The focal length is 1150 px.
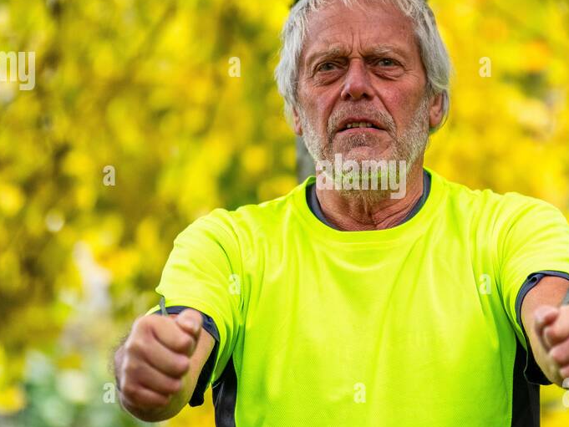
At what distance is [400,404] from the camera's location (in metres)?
2.15

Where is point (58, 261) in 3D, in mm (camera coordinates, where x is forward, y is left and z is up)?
(4723, 907, -192)

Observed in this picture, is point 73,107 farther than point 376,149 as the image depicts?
Yes

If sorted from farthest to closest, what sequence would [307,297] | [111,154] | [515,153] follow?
[515,153] → [111,154] → [307,297]

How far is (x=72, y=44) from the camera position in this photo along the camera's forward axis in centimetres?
483

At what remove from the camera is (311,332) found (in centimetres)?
221

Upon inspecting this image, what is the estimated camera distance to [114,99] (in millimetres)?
4879

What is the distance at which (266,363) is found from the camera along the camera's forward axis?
7.28 ft

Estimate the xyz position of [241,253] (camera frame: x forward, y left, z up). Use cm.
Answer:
(230, 9, -8)

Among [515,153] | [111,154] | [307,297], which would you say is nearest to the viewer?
[307,297]

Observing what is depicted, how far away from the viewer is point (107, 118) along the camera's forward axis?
192 inches

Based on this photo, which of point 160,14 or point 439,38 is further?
point 160,14

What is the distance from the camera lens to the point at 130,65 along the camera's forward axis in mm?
4807

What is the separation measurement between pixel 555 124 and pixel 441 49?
11.9ft

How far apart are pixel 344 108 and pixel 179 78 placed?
3.04m

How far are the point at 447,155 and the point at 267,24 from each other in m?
1.04

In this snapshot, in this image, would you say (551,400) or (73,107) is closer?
(73,107)

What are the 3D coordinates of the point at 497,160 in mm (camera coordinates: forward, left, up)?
(5577, -1039, 261)

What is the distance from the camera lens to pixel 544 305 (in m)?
1.91

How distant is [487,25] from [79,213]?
2.19 meters

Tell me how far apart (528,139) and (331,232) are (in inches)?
151

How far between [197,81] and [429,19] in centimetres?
294

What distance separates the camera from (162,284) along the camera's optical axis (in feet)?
7.02
